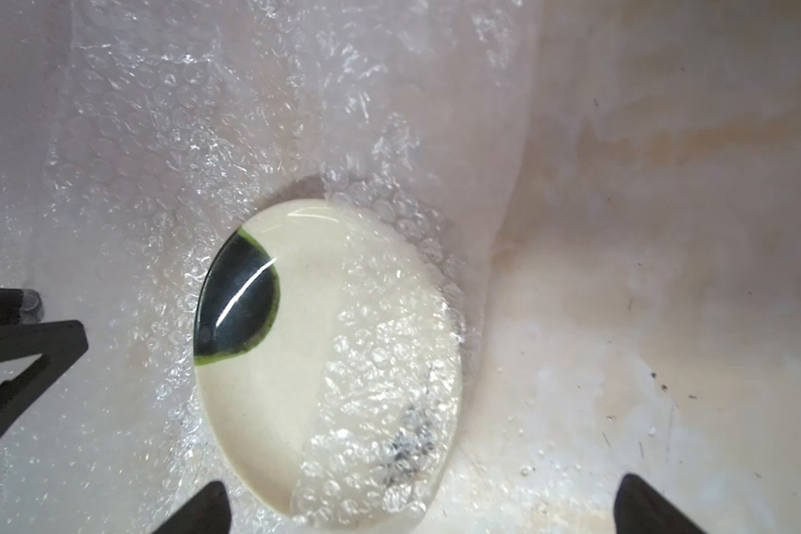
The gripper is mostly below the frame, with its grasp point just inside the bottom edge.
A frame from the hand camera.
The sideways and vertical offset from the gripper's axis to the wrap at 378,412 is 1.8 centimetres left and 5.1 centimetres down.
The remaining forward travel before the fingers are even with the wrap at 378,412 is 8.4 centimetres.
